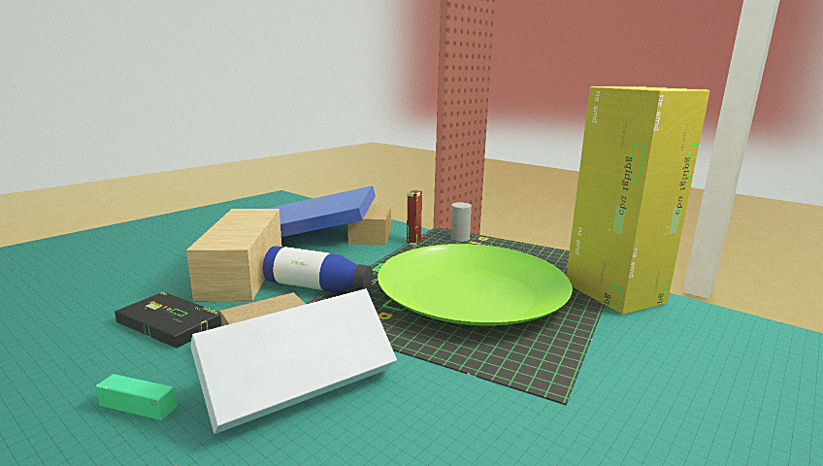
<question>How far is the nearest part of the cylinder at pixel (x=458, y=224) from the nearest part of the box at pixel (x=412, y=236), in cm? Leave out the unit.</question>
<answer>4.8</answer>
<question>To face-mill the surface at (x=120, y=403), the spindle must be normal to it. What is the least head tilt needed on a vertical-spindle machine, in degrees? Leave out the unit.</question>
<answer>90</answer>
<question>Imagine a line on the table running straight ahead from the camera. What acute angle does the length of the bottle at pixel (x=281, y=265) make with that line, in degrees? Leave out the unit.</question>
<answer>72</answer>
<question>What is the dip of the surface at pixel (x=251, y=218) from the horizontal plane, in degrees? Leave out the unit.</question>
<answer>0</answer>
